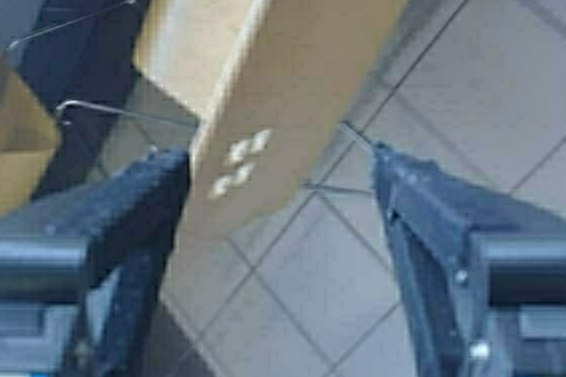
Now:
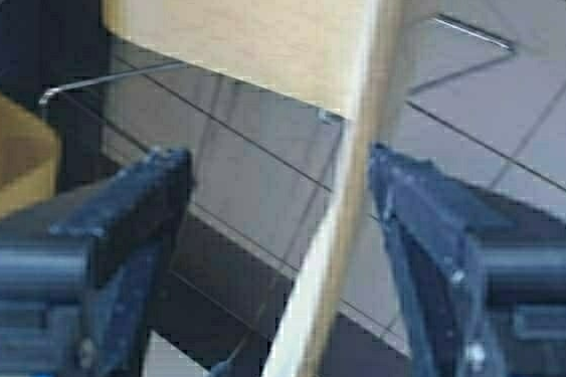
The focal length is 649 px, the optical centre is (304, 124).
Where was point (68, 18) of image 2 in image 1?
[101, 65]
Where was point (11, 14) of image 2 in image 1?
[57, 47]
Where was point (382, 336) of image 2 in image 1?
out of view
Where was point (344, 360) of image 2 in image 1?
out of view
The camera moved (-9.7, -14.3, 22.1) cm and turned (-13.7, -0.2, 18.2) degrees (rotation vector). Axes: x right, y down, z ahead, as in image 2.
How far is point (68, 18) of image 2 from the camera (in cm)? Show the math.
Same point in image 1: (101, 65)
Lens distortion: small
With the camera's turn undone = (101, 65) rotated by (13.7, 0.2, -18.2) degrees = (62, -25)
Shift in y = -25 - 18 = -43 px
Pixels from centre = -25 - 124 = -149 px
Depth = (focal length × move down - pixels from centre × move ahead) / shift = (649 × (-14.3) - (-149) × 22.1) / (-43) = (-9280.7 - (-3292.9)) / (-43) = -5987.8 / (-43) = 139.3 cm
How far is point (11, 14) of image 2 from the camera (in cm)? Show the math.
Same point in image 1: (57, 47)
Lens distortion: small
With the camera's turn undone = (57, 47) rotated by (13.7, 0.2, -18.2) degrees = (12, -28)
Shift in y = -28 - 14 = -42 px
Pixels from centre = -28 - 124 = -152 px
Depth = (focal length × move down - pixels from centre × move ahead) / shift = (649 × (-14.3) - (-152) × 22.1) / (-42) = (-9280.7 - (-3359.2)) / (-42) = -5921.5 / (-42) = 141.0 cm
